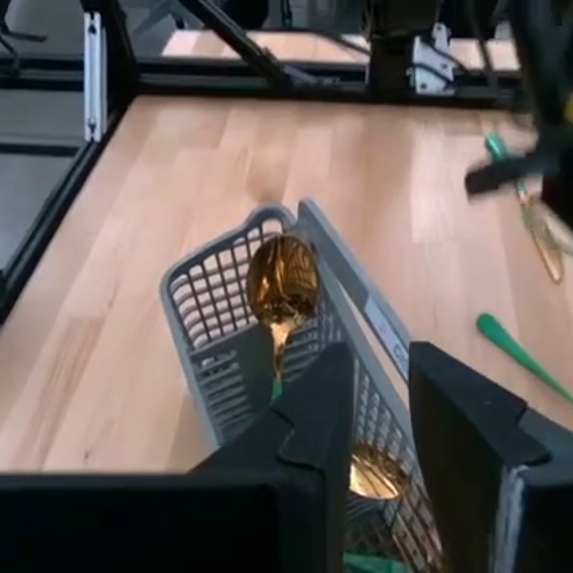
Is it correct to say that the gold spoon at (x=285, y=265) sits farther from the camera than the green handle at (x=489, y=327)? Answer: No
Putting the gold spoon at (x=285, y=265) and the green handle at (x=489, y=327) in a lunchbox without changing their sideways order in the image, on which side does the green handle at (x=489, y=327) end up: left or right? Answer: Right
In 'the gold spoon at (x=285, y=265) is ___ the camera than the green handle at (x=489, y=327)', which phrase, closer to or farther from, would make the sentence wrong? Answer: Farther from
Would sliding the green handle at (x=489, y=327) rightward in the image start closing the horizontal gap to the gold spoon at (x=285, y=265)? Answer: No
